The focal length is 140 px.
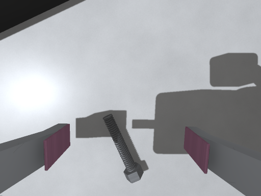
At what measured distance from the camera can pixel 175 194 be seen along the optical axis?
14.8cm

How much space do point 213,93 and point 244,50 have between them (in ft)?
0.165

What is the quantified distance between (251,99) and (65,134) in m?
0.179

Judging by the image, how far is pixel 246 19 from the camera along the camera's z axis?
0.432ft

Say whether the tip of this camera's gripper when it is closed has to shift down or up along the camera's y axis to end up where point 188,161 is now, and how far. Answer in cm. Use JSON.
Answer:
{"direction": "down", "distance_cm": 3.2}

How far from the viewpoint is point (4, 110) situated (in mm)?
133

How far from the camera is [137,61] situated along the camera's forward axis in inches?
5.22

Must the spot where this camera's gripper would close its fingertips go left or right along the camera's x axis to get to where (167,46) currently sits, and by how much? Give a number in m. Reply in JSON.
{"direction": "right", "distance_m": 0.038}

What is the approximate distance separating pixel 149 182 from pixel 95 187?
2.23 inches

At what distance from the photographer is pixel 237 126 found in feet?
0.467

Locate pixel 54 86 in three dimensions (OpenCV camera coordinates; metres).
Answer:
(-0.072, -0.011, 0.132)

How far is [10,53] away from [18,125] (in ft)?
0.225

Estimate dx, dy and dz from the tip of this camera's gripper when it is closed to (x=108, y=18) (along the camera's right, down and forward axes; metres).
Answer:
(-0.018, -0.107, 0.005)

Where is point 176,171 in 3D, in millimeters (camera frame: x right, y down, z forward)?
(48, 77, 145)

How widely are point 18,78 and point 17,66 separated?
0.011 m

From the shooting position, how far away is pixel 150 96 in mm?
136

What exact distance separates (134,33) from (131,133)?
9.6 cm

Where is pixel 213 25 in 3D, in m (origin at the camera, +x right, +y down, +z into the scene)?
(0.079, -0.069, 0.131)

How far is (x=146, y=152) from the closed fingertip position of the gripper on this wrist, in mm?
35

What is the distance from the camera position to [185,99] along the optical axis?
0.138 meters

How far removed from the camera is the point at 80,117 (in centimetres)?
13.6

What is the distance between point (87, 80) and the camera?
13.3 centimetres
